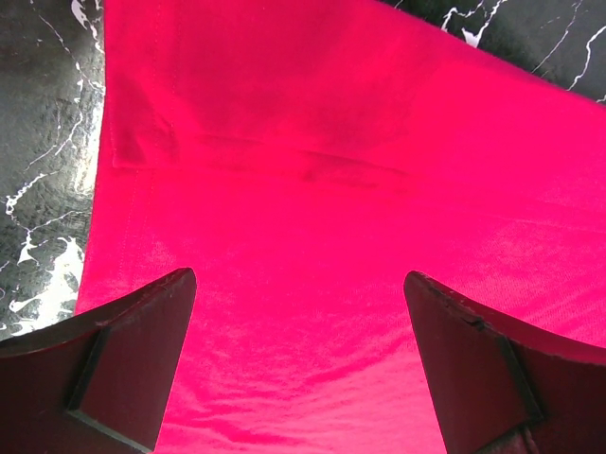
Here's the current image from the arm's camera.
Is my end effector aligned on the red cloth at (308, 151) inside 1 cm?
No.
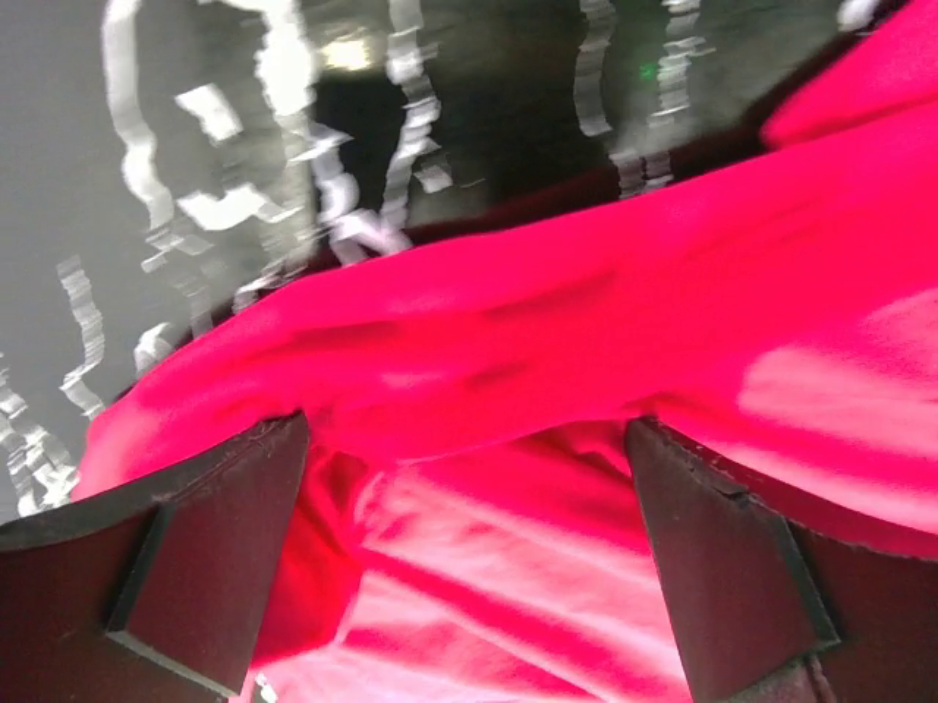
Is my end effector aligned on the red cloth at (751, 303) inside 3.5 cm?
No.
